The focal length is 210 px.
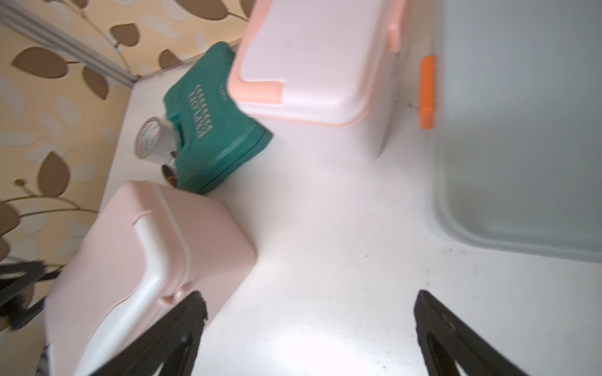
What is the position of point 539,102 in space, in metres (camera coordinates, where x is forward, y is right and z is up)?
(0.116, 0.130, 0.042)

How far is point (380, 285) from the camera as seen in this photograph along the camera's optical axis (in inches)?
10.38

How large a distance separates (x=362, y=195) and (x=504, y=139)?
0.183 m

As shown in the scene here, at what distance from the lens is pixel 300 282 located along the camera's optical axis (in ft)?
0.998

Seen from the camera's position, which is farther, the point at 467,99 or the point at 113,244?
the point at 113,244

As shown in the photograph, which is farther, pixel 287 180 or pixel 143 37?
pixel 143 37

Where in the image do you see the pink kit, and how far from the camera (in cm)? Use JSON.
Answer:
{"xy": [146, 253], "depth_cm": 21.9}

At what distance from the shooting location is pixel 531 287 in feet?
0.687

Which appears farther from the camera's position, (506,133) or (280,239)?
(280,239)

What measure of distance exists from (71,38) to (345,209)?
797 millimetres

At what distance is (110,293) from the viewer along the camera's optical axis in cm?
22.5

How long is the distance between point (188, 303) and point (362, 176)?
258 mm

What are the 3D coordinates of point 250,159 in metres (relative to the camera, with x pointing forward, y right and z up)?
(0.394, -0.103, 0.044)

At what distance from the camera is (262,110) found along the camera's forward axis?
0.667ft

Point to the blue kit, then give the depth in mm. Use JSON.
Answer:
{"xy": [521, 130], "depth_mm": 117}

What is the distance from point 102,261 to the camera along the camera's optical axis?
246 mm

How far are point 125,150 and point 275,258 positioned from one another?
0.561 m

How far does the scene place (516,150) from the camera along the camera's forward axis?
116 mm

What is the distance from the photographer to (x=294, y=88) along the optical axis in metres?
0.188
